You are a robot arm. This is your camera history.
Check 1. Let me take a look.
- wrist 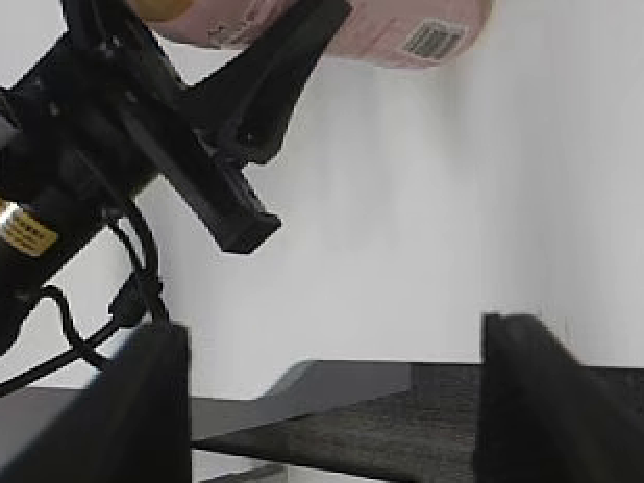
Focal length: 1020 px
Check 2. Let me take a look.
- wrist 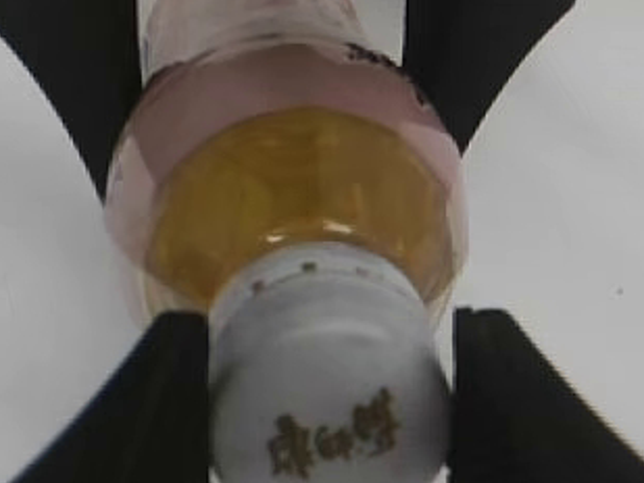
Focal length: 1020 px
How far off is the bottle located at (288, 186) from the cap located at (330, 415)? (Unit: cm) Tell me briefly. About 3.3 centimetres, straight-line.
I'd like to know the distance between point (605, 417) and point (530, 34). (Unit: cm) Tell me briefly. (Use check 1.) Close to 37.7 centimetres.
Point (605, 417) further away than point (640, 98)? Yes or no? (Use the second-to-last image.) no
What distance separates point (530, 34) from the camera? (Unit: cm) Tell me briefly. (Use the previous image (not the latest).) 44.8 centimetres from the camera.
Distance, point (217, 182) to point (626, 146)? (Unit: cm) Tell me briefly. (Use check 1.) Estimated: 16.7 centimetres.
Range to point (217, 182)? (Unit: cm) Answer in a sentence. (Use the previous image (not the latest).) Its depth is about 39.4 centimetres.
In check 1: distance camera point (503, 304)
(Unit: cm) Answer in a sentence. I'd say 47.0 centimetres.
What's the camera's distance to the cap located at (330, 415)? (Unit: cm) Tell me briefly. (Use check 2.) Roughly 11.3 centimetres from the viewpoint.
